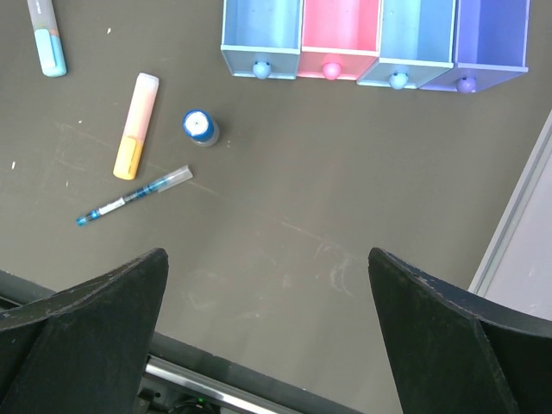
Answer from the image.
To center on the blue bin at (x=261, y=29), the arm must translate left.
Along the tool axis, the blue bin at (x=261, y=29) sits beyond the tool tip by 0.315 m.
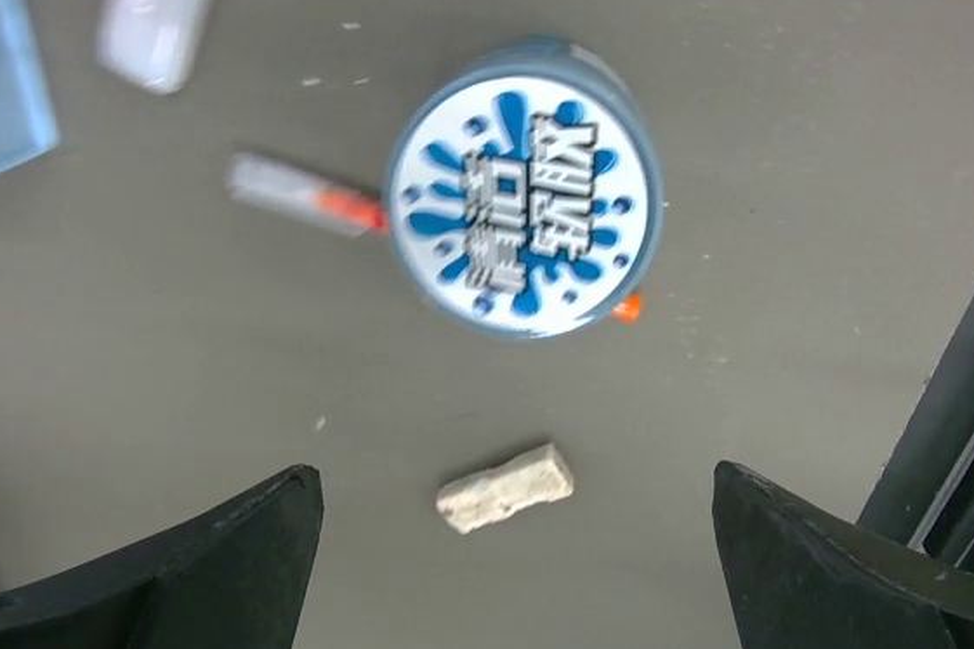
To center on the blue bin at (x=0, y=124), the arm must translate left.
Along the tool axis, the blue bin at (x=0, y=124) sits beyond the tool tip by 0.112 m.
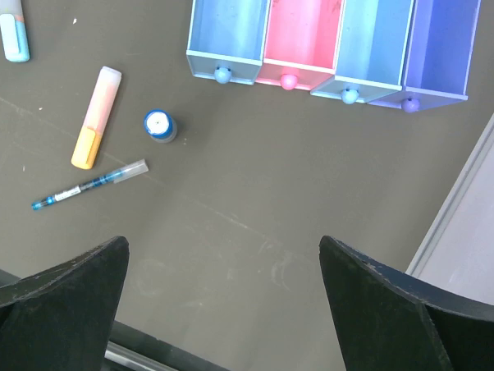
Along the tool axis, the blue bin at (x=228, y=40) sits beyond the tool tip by 0.300 m.
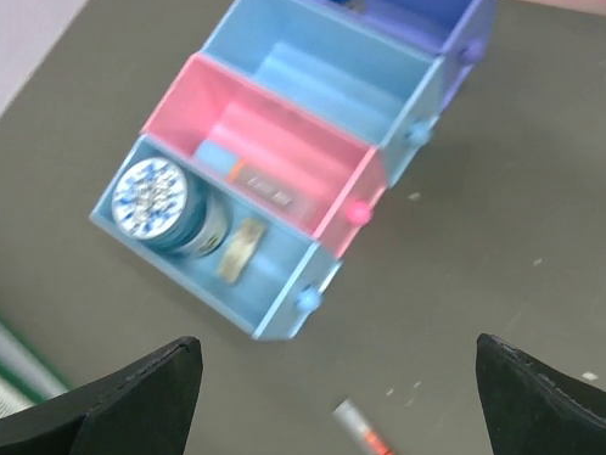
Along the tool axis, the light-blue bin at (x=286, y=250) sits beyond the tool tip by 0.194 m.
